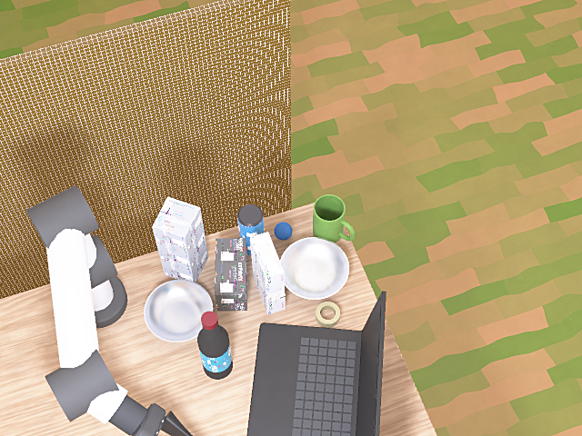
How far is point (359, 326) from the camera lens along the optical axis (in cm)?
197.9

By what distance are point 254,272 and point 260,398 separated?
0.265 meters

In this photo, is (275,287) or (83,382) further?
(275,287)

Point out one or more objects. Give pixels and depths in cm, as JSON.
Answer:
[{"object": "box", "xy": [267, 272], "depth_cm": 184.9}]

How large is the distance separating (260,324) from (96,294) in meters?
0.336

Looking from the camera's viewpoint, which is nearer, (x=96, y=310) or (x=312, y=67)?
(x=96, y=310)

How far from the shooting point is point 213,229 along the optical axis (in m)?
2.694

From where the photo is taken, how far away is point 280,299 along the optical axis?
1.949m

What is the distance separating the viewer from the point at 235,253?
6.479 ft

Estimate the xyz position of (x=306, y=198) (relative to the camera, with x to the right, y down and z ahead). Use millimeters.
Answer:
(49, -61, 2978)

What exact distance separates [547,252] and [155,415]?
1.578m

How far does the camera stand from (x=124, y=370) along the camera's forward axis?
6.343ft

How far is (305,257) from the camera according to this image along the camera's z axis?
6.736ft

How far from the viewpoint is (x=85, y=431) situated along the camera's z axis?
1.871 meters

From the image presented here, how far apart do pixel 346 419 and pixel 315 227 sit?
1.365 feet

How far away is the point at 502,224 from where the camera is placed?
9.607ft

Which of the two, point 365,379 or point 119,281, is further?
point 119,281

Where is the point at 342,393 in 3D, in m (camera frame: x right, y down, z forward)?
(0.101, 0.347, 1.894)
